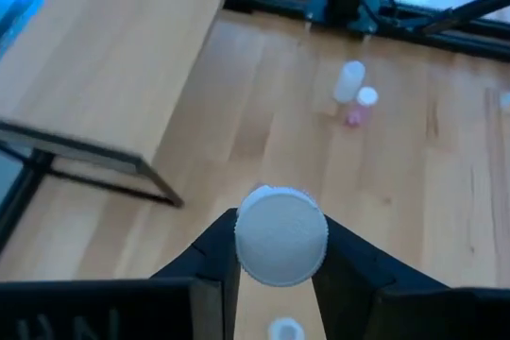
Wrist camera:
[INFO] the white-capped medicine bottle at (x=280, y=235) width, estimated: 25 millimetres
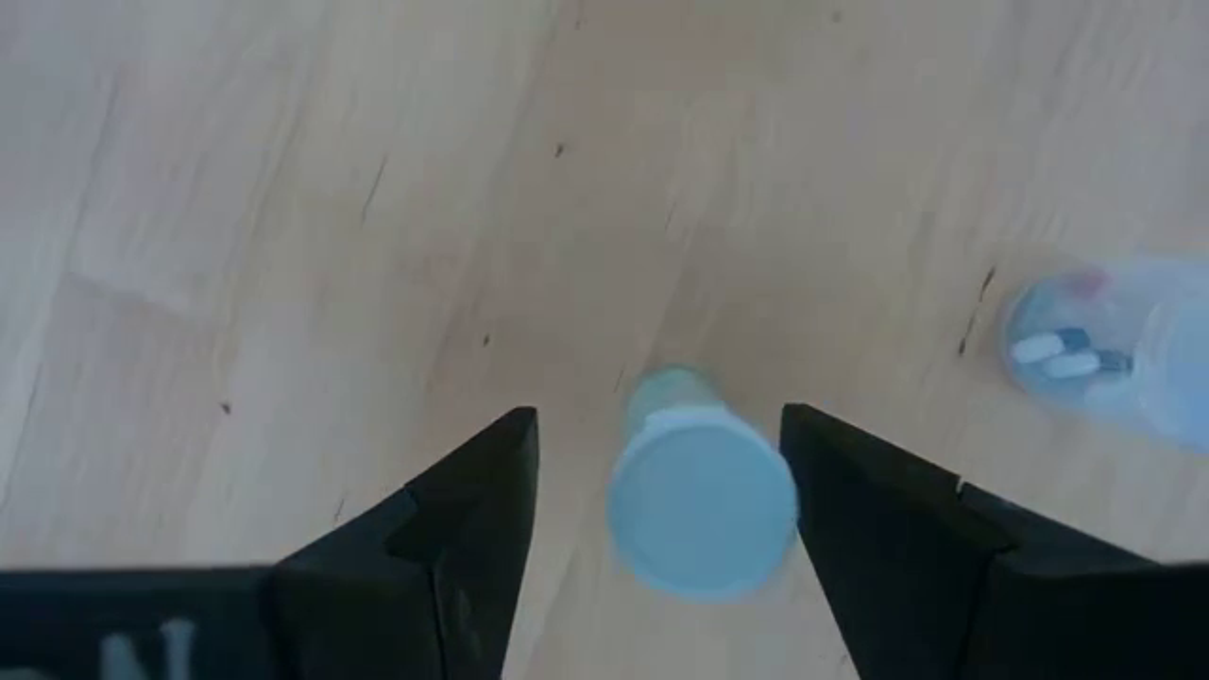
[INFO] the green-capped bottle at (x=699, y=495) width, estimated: 27 millimetres
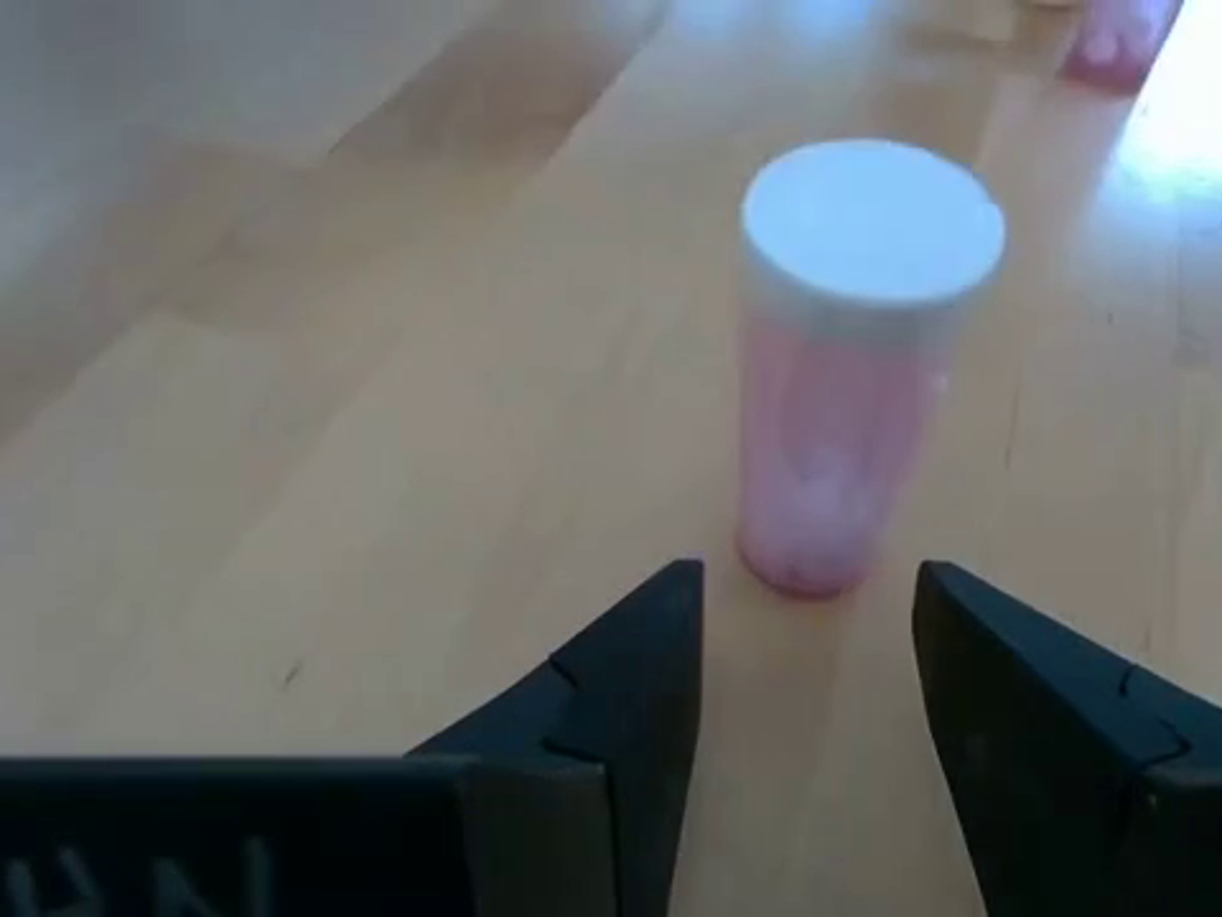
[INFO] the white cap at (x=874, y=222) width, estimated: 26 millimetres
